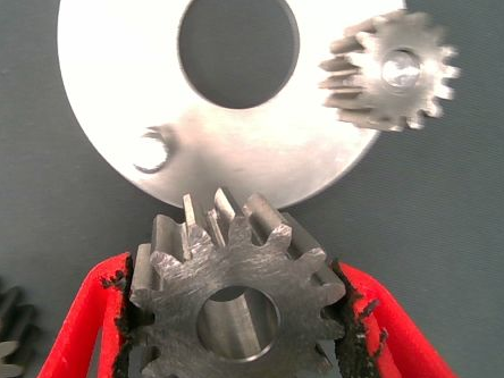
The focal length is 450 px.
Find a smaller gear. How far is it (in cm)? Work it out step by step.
Location: (389, 70)
Opposite edges: (374, 18), (405, 127)
Apparent span = sqrt((405 - 374)^2 + (127 - 18)^2) = 113 px
Actual span: about 4.2 cm
Distance = focal length * actual span / apparent span = 450 * 4.2 / 113 = 16.7 cm
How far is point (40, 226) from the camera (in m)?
0.185
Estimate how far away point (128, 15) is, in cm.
16.9
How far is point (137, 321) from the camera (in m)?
0.084
